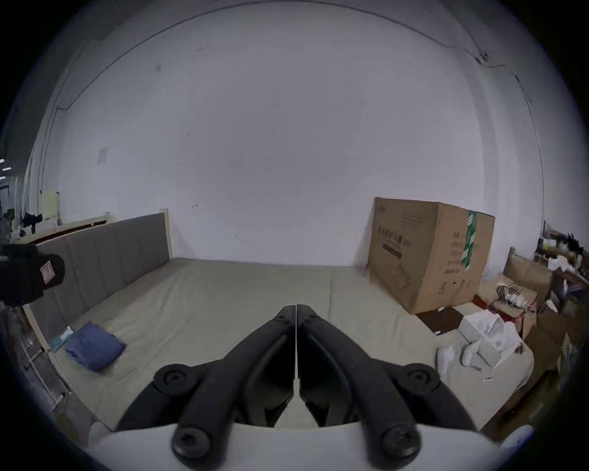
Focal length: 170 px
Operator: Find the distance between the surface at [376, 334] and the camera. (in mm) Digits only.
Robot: 524
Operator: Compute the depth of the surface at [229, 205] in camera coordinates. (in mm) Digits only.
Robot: 1107
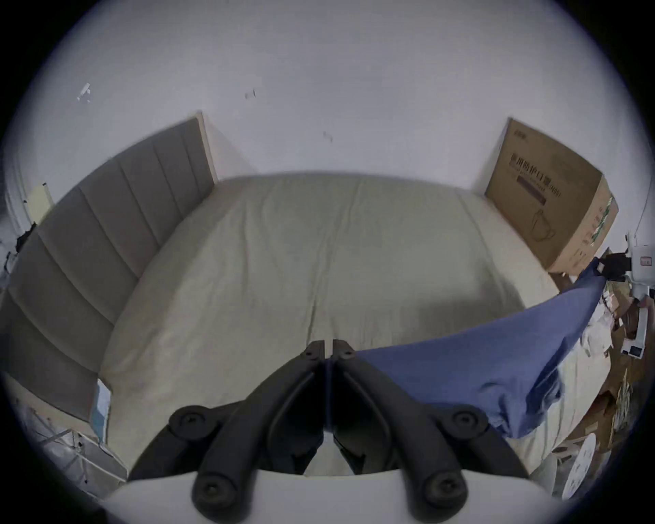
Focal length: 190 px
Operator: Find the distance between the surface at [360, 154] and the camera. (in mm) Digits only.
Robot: 799
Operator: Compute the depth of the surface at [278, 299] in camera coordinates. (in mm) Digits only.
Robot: 393
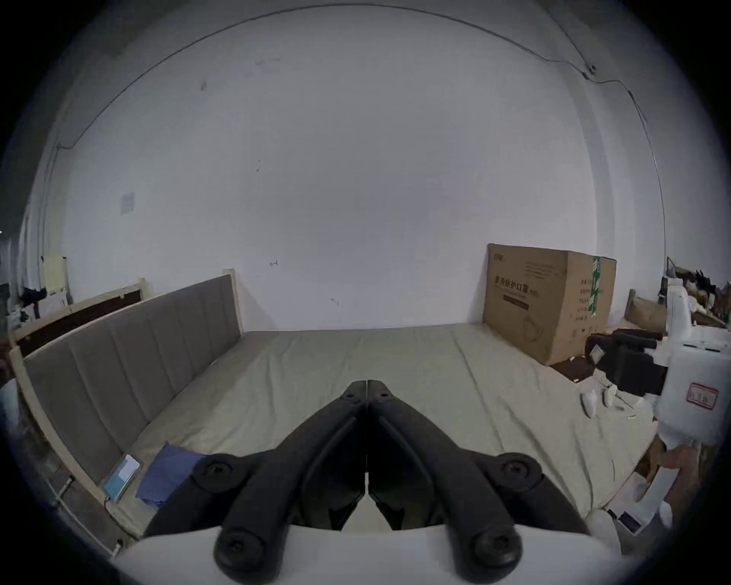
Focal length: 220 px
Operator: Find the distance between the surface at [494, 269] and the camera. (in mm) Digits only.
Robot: 1135
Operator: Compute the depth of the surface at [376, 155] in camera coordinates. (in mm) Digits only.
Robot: 1024
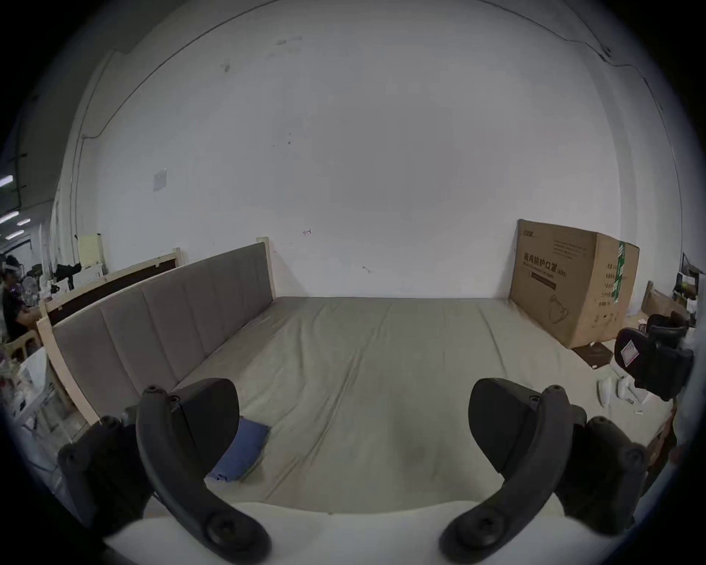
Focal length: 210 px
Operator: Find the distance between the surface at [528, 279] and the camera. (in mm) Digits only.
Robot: 900
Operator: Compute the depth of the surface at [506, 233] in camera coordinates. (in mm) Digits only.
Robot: 994
